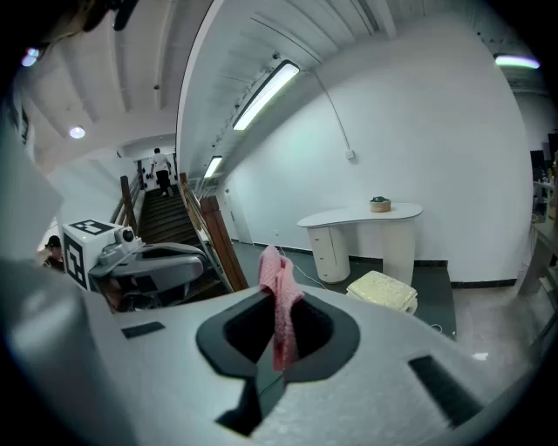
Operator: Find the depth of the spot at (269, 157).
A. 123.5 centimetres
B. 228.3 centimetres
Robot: B
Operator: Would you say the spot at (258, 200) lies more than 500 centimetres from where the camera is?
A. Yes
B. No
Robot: B
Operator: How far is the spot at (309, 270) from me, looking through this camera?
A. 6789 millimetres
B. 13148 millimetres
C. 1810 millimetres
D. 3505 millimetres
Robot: C
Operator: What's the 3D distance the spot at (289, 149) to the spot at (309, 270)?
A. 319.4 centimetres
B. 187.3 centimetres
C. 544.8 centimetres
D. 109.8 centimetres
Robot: B
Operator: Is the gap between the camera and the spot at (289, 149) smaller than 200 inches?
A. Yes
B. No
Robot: A
